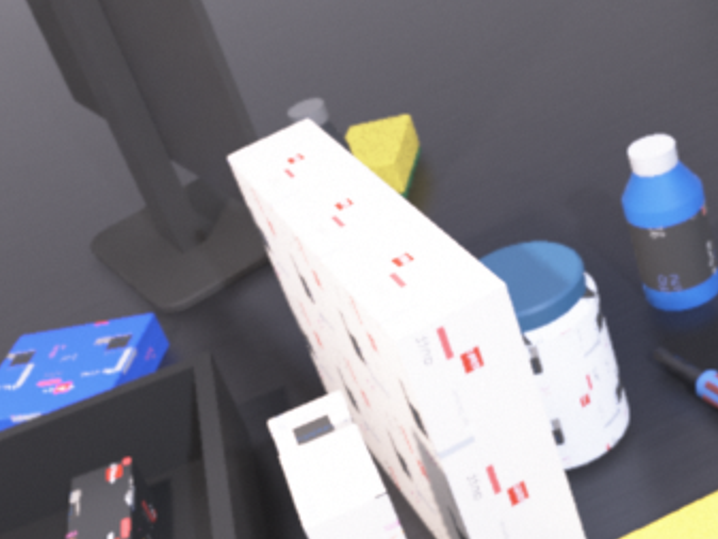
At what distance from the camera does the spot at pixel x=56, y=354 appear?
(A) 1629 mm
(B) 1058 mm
(B)
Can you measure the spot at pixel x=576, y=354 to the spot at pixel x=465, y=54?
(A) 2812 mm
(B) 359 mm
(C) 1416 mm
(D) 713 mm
(D)
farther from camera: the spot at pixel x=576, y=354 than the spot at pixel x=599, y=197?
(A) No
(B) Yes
(A)
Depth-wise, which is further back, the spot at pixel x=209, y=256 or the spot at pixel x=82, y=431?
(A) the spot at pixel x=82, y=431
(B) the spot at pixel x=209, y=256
(B)
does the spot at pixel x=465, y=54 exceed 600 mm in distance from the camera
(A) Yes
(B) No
(A)
